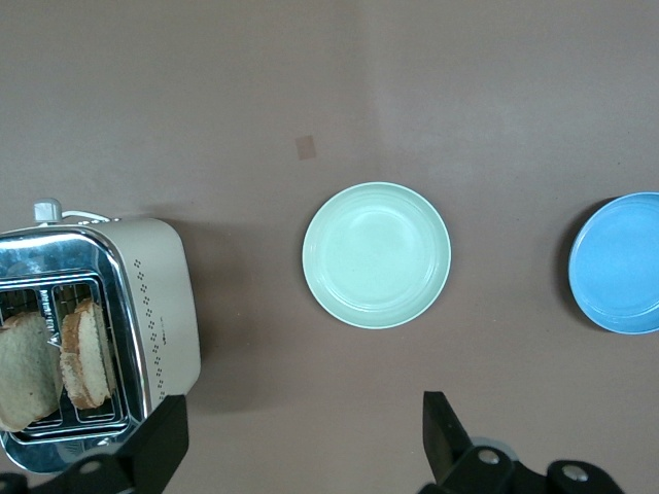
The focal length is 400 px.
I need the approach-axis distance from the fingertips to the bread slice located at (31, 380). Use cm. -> approximately 21.1 cm
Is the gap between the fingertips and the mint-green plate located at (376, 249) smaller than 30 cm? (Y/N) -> N
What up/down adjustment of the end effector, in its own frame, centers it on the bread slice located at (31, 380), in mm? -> 81 mm down
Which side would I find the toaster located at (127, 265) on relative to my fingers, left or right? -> left
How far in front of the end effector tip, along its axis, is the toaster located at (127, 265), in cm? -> approximately 22.8 cm
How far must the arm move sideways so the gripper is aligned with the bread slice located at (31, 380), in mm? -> 281 mm to the left
